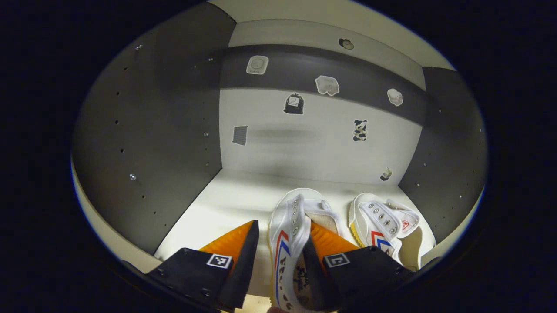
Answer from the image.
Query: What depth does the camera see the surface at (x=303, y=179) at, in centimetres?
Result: Its depth is about 33.0 centimetres.
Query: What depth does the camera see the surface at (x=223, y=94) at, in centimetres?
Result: Its depth is about 23.9 centimetres.
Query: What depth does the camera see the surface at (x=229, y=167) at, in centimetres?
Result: Its depth is about 33.6 centimetres.
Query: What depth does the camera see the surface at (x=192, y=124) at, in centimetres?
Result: Its depth is about 18.3 centimetres.
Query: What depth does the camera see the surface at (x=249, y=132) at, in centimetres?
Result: Its depth is about 28.2 centimetres.
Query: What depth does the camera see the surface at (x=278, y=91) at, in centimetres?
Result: Its depth is about 23.0 centimetres.
